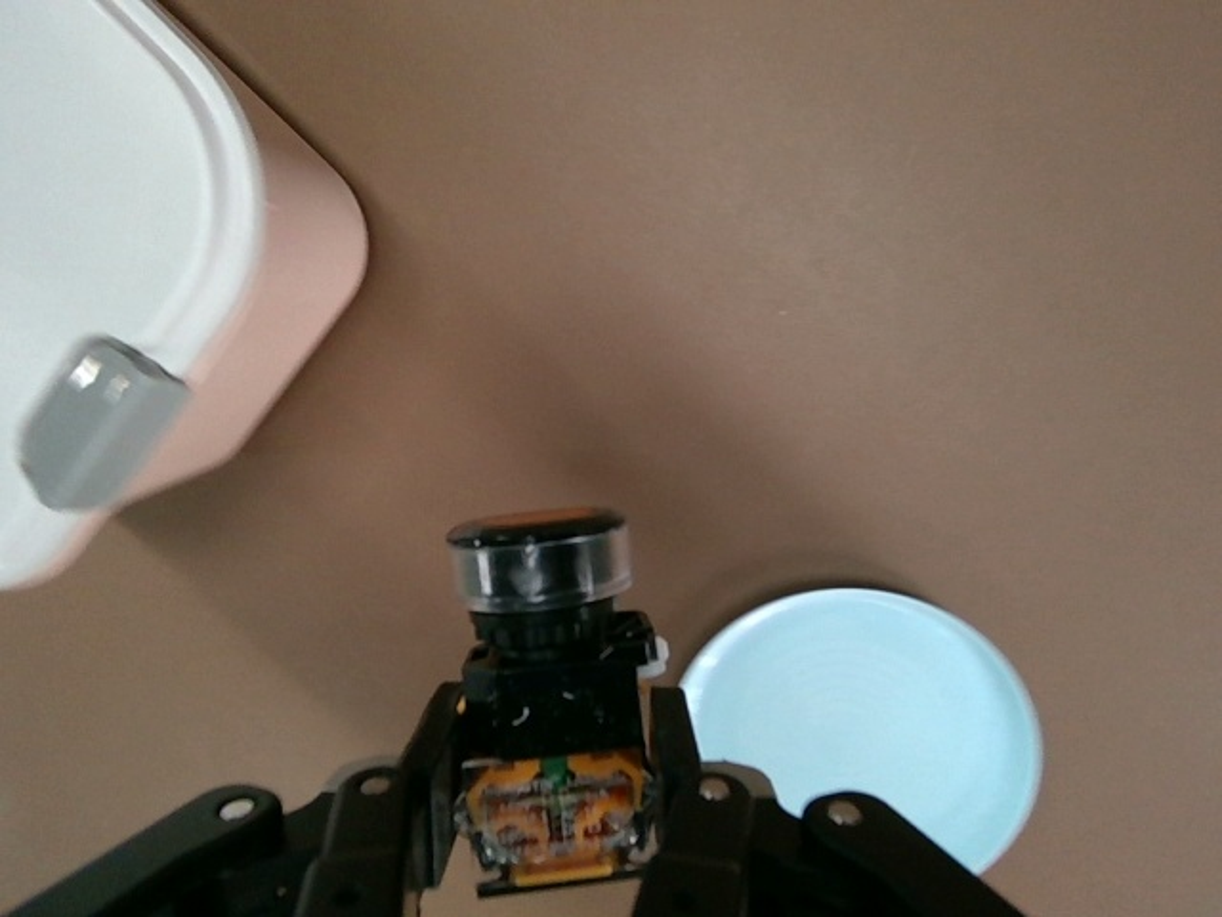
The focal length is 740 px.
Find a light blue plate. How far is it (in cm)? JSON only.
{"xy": [833, 688], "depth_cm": 38.7}
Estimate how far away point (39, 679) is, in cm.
47.0
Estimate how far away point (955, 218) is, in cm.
34.0
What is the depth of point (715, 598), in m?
0.391
